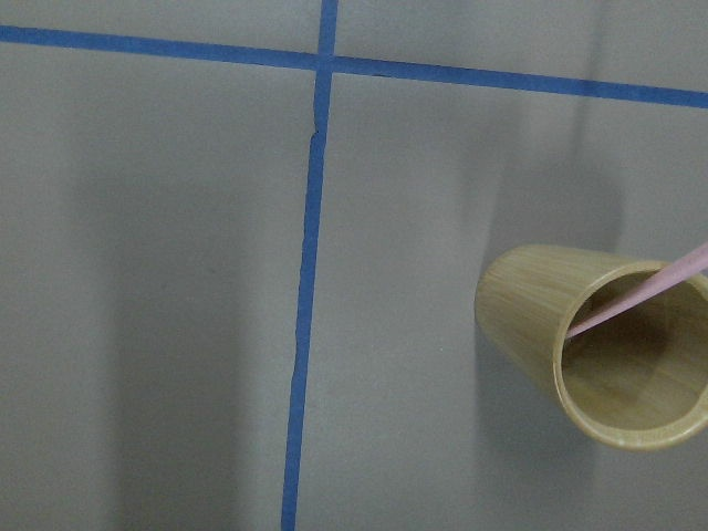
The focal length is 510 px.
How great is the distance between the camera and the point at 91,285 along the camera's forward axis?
335 mm

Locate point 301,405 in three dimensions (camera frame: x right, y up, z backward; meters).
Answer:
(-0.037, -0.097, -0.349)

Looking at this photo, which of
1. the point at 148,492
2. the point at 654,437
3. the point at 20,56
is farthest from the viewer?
the point at 148,492

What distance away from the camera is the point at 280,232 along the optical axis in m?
0.34

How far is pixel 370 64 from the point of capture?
32.5 centimetres

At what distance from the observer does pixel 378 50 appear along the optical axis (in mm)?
324

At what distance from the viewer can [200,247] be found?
1.097 ft

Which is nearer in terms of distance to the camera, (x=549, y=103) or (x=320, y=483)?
(x=549, y=103)

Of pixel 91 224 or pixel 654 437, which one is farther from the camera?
pixel 91 224

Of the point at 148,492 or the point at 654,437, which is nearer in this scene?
the point at 654,437

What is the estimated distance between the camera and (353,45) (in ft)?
1.06

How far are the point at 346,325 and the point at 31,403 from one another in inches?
8.59

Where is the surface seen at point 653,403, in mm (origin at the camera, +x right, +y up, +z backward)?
(143, -67, -245)

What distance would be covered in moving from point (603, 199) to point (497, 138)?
8.2 cm

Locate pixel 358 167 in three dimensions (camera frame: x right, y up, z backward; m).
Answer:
(0.002, 0.062, -0.332)

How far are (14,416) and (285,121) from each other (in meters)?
0.27

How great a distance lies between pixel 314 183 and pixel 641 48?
8.96 inches

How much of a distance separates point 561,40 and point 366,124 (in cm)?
13.5

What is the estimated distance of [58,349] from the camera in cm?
33.9

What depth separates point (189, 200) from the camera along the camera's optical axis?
0.33m

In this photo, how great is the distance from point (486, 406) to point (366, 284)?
0.12 meters

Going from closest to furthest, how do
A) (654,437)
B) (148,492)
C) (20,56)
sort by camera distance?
1. (654,437)
2. (20,56)
3. (148,492)

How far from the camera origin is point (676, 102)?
333 mm
